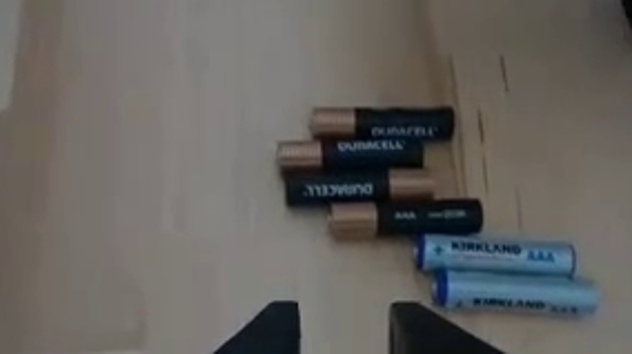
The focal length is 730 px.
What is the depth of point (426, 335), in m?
0.093
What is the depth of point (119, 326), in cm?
20.2
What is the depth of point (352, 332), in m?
0.200
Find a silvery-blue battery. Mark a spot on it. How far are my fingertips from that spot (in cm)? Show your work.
Where the fingertips would meet: pixel (338, 334), depth ~ 10.9 cm
Silvery-blue battery: pixel (463, 290), depth ~ 19.6 cm
Ahead = object depth - fingertip depth = 19.6 - 10.9 = 8.7 cm
Right of the fingertips ~ 4.2 cm
Down from the fingertips ~ 0.3 cm
Total distance = sqrt(ahead**2 + right**2 + down**2) = sqrt(8.7**2 + 4.2**2 + 0.3**2) = 9.7 cm
